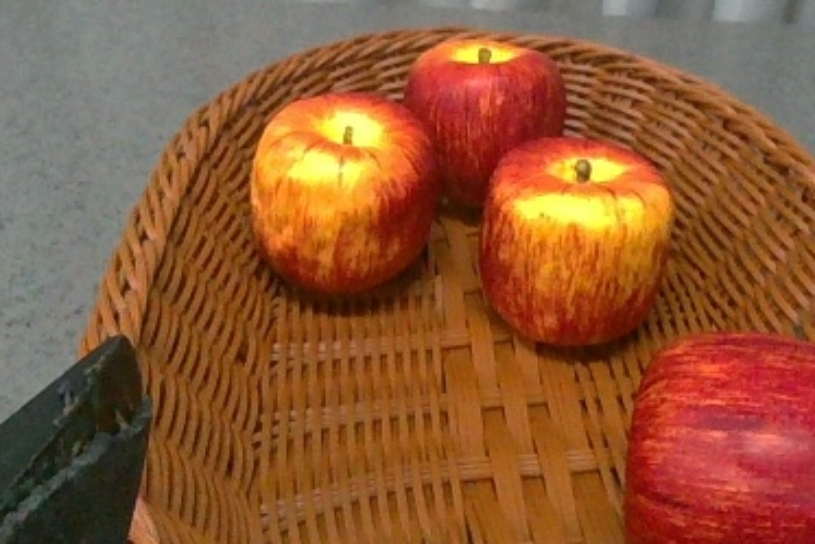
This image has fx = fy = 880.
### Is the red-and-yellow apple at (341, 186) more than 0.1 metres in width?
no

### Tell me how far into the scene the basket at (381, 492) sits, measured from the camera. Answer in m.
approx. 0.25 metres

